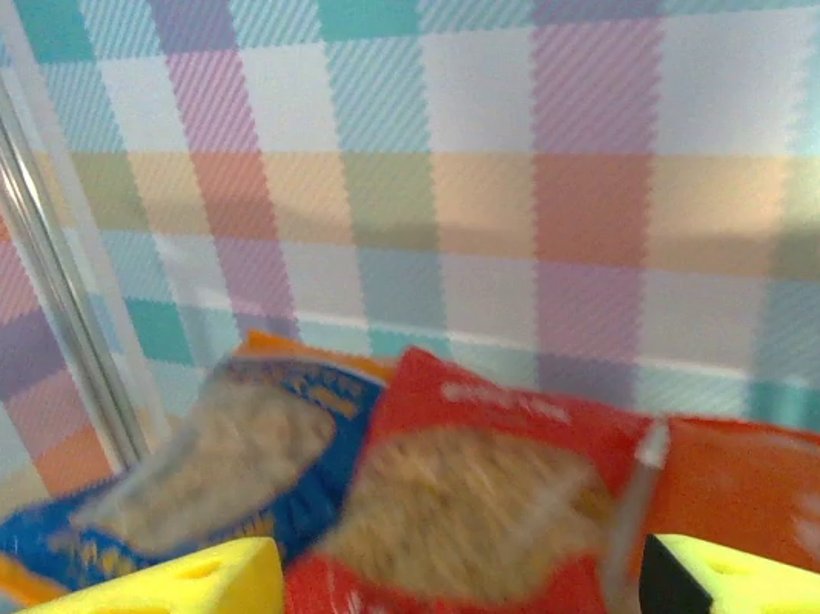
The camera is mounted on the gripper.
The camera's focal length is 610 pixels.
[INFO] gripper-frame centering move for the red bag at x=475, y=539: 1 centimeter to the right, then 14 centimeters down
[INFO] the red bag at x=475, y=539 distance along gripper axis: 15 centimeters
